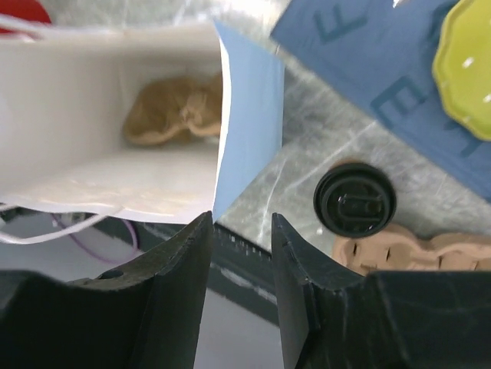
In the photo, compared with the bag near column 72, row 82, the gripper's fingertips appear lower.
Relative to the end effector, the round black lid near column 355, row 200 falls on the right.
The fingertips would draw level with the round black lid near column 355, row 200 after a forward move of 11 cm.
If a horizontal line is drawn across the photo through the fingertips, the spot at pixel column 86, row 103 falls above it.
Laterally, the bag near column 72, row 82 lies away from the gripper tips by 18 cm to the left.
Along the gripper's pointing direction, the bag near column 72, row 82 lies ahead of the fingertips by 20 cm.
